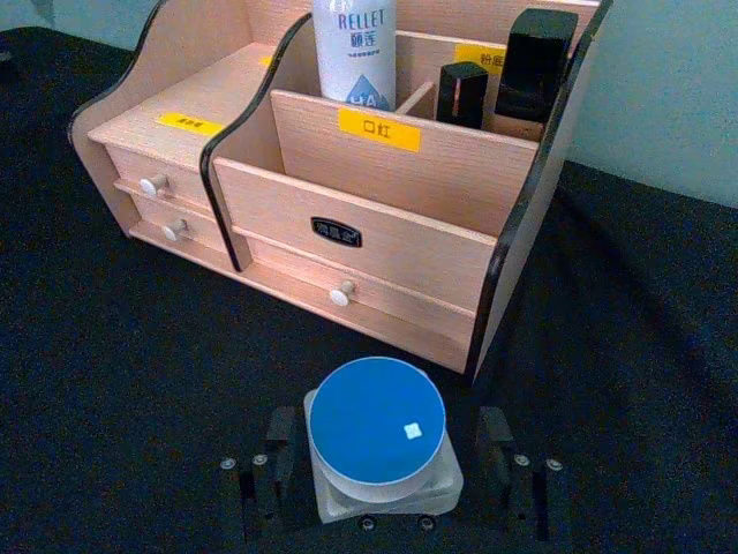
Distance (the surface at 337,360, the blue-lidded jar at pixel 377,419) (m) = 0.089
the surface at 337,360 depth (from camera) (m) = 0.261
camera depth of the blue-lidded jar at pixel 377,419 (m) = 0.174
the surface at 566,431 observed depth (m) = 0.224
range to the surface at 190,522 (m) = 0.207
